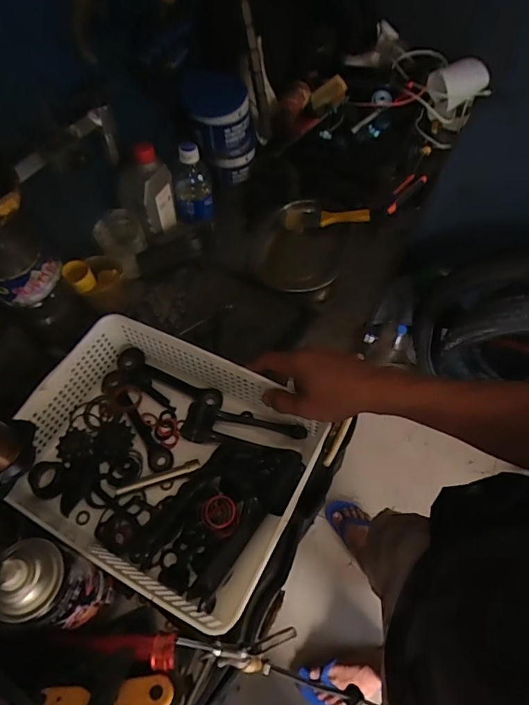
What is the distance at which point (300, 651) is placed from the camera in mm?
1163

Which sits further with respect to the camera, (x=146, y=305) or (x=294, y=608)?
(x=294, y=608)

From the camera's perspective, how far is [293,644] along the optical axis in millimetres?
1172

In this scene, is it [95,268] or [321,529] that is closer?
[95,268]

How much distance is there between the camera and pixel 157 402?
1.947 ft

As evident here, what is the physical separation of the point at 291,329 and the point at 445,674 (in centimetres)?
46.5

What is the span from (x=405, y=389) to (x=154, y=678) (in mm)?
375

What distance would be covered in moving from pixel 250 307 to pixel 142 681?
484mm

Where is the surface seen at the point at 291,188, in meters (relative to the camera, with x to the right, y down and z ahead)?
(0.051, -0.312, 0.845)

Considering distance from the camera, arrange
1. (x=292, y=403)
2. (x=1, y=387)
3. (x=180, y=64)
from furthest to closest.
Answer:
(x=180, y=64) > (x=1, y=387) > (x=292, y=403)

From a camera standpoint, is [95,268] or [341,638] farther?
[341,638]

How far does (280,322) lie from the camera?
70.2 cm

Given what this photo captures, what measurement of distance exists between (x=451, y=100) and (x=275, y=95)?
0.394 metres

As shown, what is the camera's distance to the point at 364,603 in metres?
1.234

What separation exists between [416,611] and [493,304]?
38.84 inches

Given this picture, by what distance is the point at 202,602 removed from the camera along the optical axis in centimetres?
46.0

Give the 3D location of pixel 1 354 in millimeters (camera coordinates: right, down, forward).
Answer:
(-305, 2, 515)

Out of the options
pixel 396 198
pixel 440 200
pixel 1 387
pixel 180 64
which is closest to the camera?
pixel 1 387

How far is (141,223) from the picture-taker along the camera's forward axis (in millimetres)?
700

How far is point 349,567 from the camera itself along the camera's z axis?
128.4 centimetres

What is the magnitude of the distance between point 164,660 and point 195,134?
2.437ft

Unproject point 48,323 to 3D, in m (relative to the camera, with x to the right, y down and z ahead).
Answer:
(-0.271, -0.036, 0.558)

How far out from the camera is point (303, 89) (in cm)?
90.2
